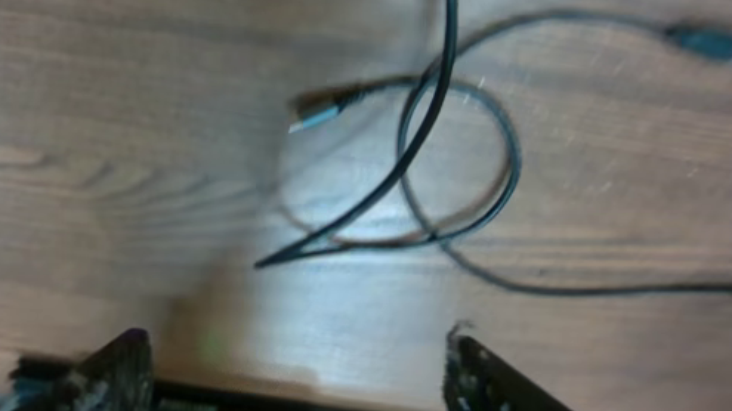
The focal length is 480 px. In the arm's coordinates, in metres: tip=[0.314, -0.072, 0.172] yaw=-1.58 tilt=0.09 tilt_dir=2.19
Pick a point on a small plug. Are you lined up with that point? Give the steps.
Small plug: pixel (722, 45)
Going straight down, the gripper lands at: (328, 84)
Error right in the image ≈ 0.184 m
Error up in the image ≈ 0.028 m
Image right, in the arm's axes = (cos(yaw), sin(yaw)) = (cos(-1.58), sin(-1.58)) = (-0.009, -1.000)
Image up, in the arm's axes = (-sin(yaw), cos(yaw)) = (1.000, -0.009)
Move = error right × image right + error up × image up = 0.184 × (-0.009, -1.000) + 0.028 × (1.000, -0.009) = (0.026, -0.184) m
New position = tip + move = (0.314, -0.072) + (0.026, -0.184) = (0.340, -0.256) m
Distance to move = √(0.026² + (-0.184)²) = 0.186 m
Lined up (within 0.02 m)? 0.186 ≥ 0.02, so no
